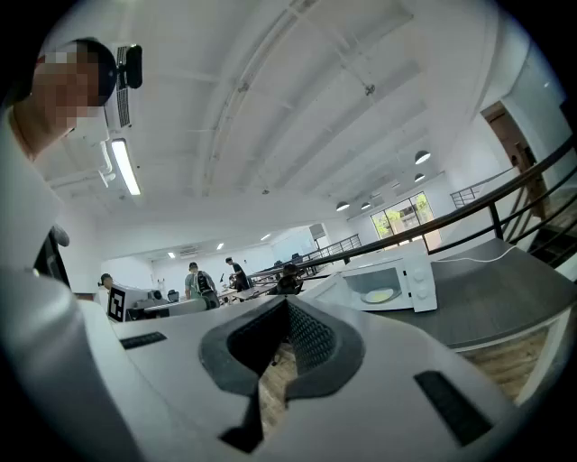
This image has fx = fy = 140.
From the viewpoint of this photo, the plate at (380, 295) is 2.0 feet away.
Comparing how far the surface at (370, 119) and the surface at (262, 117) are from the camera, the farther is the surface at (370, 119).
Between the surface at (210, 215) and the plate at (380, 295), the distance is 13.3 feet.
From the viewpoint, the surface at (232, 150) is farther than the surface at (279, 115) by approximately 1.4 feet.
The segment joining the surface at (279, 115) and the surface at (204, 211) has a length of 10.0 feet.
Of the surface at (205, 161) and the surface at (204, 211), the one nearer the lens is the surface at (205, 161).
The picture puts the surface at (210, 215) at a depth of 11.6 feet.
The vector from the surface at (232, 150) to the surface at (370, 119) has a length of 12.0 feet.
